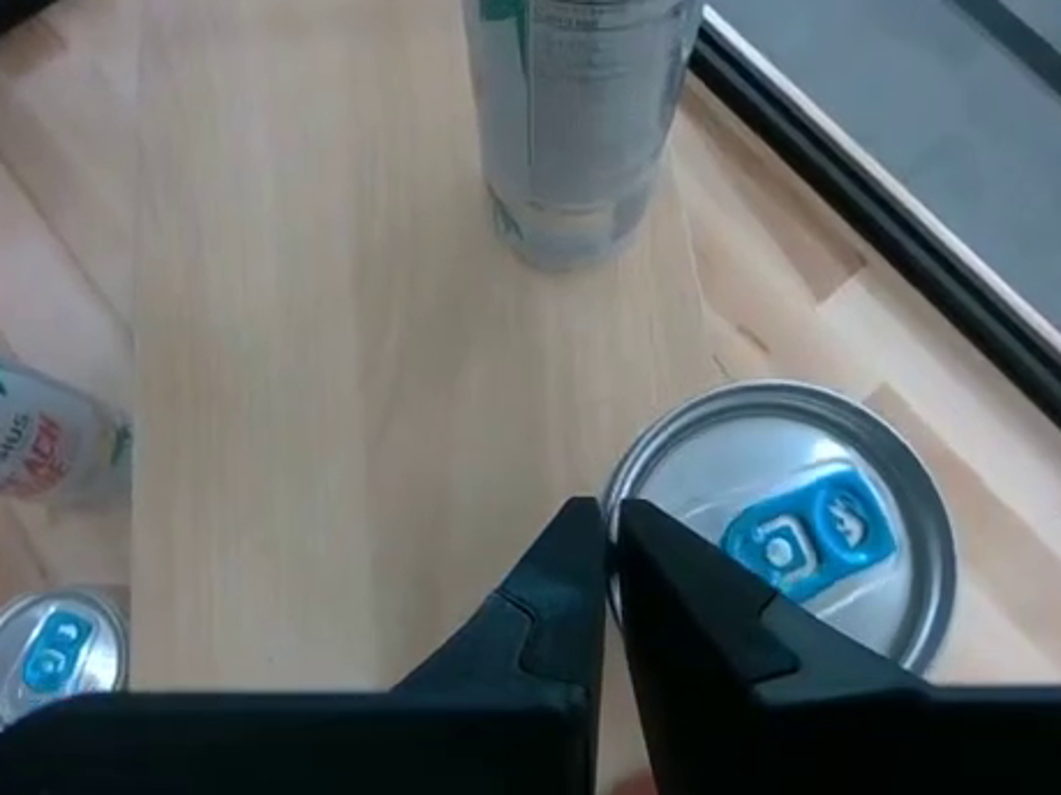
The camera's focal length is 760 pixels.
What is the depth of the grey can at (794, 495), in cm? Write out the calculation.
True span: about 5.1 cm
Endpoints: (650, 429), (956, 570)
Span in pixels = sqrt((956 - 650)^2 + (570 - 429)^2) = 337 px
Depth = focal length * true span / span in pixels = 760 * 5.1 / 337 = 11.5 cm
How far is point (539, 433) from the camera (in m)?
0.25
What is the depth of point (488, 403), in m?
0.25
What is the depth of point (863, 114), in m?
1.42
